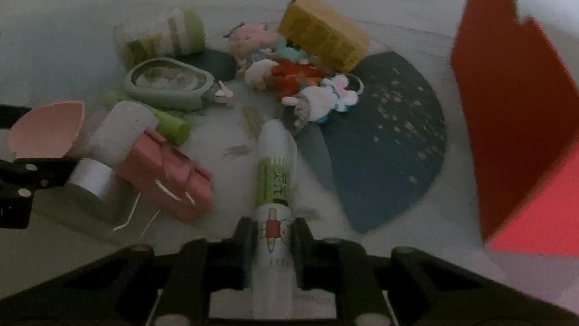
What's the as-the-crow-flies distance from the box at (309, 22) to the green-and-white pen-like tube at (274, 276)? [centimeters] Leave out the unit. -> 18.6
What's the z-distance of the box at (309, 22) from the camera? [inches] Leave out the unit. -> 9.6
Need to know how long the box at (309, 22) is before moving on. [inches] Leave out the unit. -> 2.7
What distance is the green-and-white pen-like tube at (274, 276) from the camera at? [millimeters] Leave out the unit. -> 130
